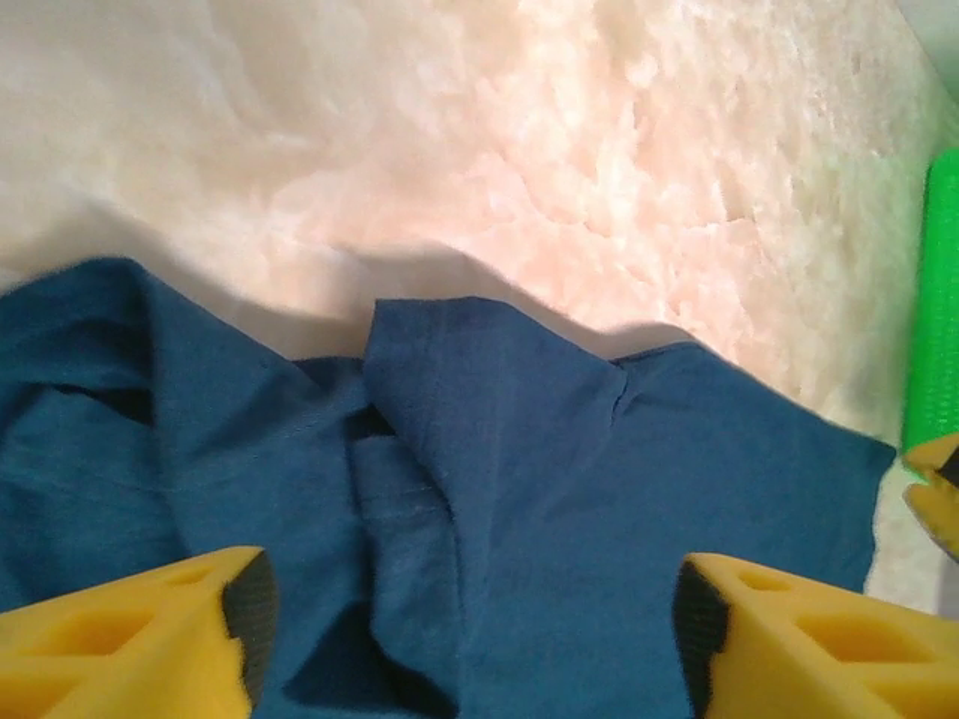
Measured at the fingertips, my distance to the navy cloth located at (477, 501) is 4 inches.
